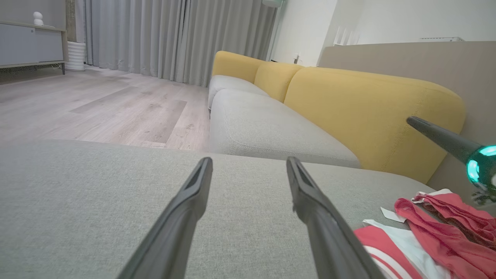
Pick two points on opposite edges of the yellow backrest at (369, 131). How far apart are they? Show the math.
Physical size ≈ 41.3 cm
Endpoints: (361, 164), (383, 74)
Apparent size = sqrt((383 - 361)^2 + (164 - 74)^2) = 93 px
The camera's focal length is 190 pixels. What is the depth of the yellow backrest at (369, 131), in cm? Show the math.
Distance = focal length * physical size / apparent size = 190 * 41.3 / 93 = 84.4 cm
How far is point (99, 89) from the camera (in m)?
1.92
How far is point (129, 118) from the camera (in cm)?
141.8
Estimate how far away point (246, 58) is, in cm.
267.4
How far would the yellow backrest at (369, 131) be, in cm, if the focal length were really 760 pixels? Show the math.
Distance = focal length * physical size / apparent size = 760 * 41.3 / 93 = 337.5 cm
